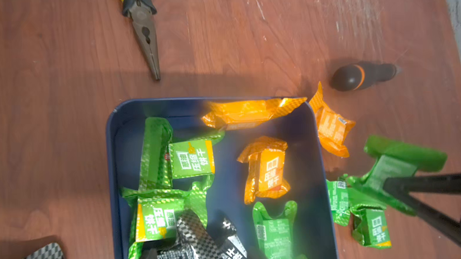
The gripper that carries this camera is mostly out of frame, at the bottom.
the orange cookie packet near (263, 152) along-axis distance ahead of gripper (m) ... 0.11
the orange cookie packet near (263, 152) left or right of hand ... right
